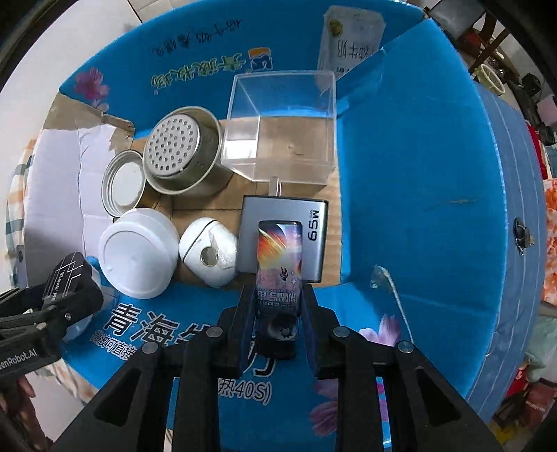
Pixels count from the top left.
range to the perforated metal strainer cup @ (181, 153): 12.1 cm.
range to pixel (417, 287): 9.8 cm.
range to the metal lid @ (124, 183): 15.8 cm.
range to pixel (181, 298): 16.1 cm.
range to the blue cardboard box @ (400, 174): 10.9 cm.
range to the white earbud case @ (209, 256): 15.4 cm.
